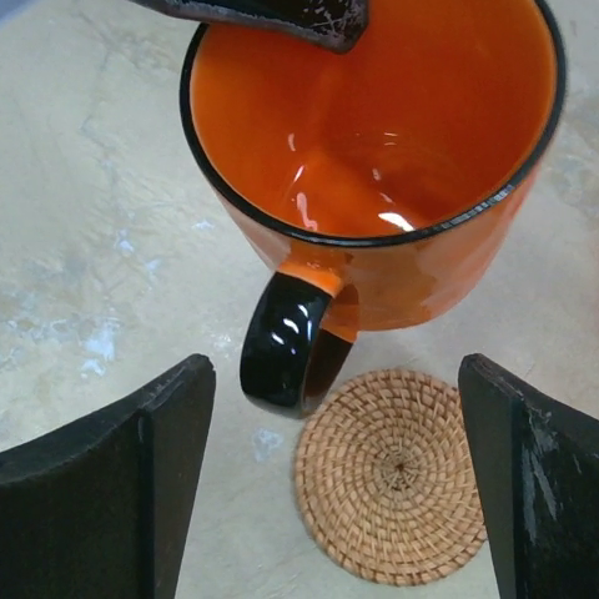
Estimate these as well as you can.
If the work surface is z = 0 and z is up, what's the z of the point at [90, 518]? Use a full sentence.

Relative to the work surface, the height of the point at [90, 518] is 213 mm.

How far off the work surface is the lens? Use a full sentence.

The camera is 296 mm above the work surface.

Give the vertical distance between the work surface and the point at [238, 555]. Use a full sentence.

The point at [238, 555] is 0 mm above the work surface.

